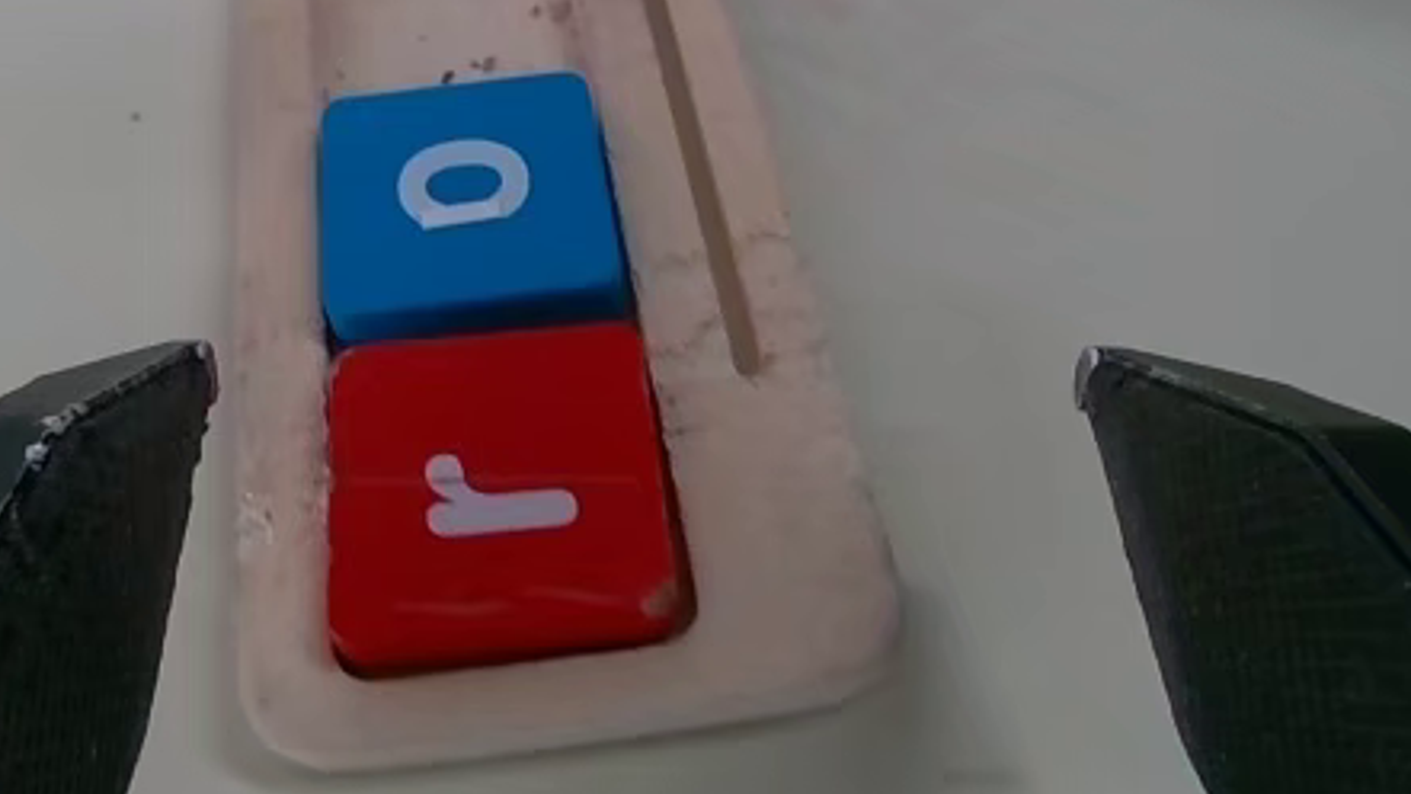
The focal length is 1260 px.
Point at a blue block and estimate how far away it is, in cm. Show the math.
Pixel: (465, 193)
Endpoints: (321, 222), (608, 193)
Apparent size = √((608 − 321)² + (222 − 193)²) = 288 px
Actual size ≈ 2.9 cm
Distance = focal length × actual size ÷ apparent size = 1260 × 2.9 ÷ 288 = 12.7 cm
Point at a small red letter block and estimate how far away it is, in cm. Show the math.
Pixel: (503, 529)
Endpoints: (330, 515), (664, 477)
Apparent size = √((664 − 330)² + (515 − 477)²) = 336 px
Actual size ≈ 2.9 cm
Distance = focal length × actual size ÷ apparent size = 1260 × 2.9 ÷ 336 = 10.9 cm
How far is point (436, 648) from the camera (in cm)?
10.2
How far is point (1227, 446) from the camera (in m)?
0.081
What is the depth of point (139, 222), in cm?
12.7
